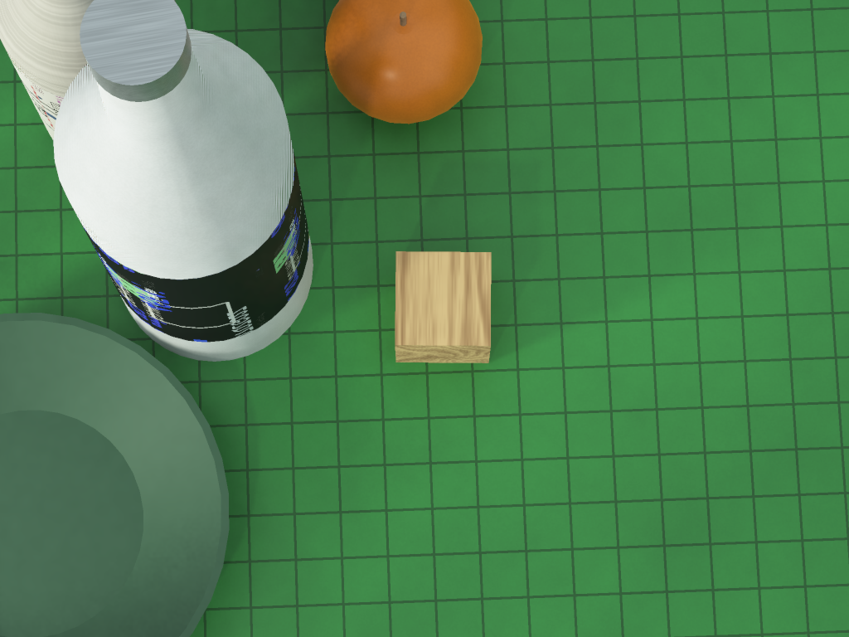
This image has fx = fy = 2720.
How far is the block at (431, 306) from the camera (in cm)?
101.3
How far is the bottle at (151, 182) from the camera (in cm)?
87.5
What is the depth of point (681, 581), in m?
1.036
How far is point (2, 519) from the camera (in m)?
1.037
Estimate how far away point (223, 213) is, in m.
0.860
